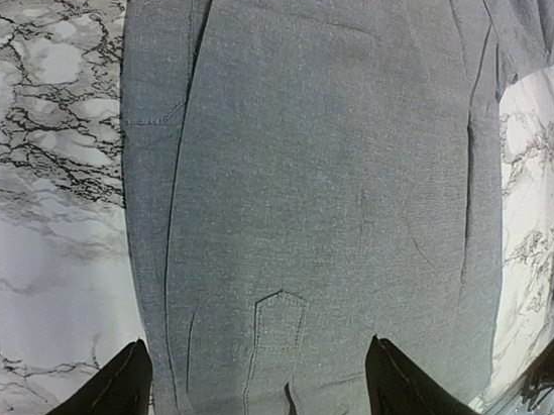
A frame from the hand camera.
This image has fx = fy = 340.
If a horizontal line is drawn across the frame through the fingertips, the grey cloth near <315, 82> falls above it.
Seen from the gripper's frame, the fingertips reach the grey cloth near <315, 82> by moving 0.033 meters to the right, 0.062 meters up and 0.136 meters forward.
